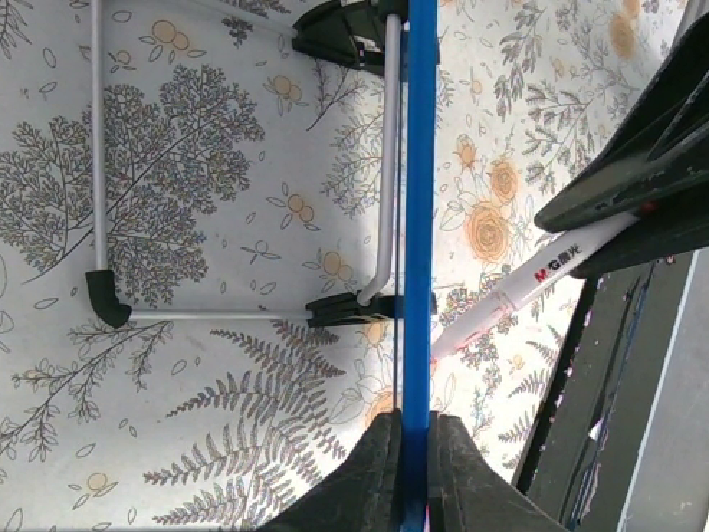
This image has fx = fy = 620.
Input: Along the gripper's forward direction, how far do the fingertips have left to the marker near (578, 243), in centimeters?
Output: 5.5 centimeters
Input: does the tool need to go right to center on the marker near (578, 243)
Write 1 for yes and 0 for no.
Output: 1
